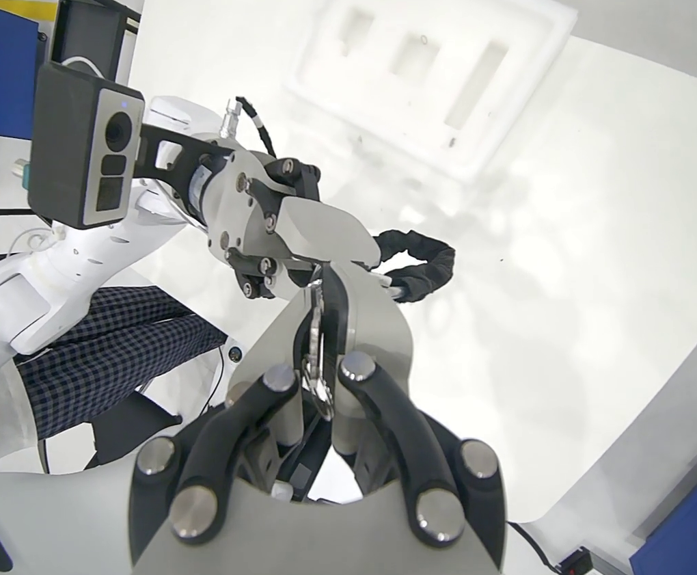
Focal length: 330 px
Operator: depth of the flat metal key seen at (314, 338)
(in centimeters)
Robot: 11.6
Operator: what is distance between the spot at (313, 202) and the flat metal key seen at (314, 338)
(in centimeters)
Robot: 8.6
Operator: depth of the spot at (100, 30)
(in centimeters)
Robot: 85.9
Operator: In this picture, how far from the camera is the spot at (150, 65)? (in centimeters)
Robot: 58.8
